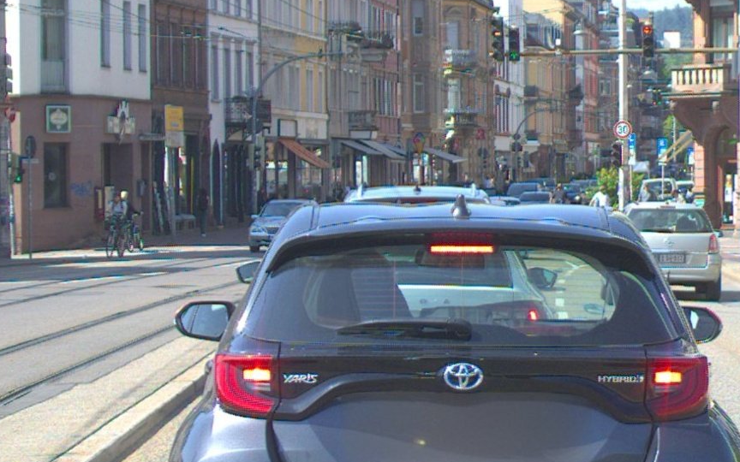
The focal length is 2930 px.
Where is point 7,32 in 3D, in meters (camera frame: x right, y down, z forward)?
(-8.80, -4.81, 71.64)

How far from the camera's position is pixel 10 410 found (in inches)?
799

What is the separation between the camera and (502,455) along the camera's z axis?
27.6 ft

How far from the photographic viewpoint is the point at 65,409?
773 inches

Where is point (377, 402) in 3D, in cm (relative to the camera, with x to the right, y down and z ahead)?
(2, 49, 835)

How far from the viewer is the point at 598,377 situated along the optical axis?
27.4ft

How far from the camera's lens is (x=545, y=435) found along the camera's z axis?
8.41 m

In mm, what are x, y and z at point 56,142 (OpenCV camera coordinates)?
(-8038, -2257, 75711)

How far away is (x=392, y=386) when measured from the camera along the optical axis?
8.33 meters

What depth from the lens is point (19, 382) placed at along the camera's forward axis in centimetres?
2295

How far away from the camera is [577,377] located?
329 inches

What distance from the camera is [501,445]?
332 inches
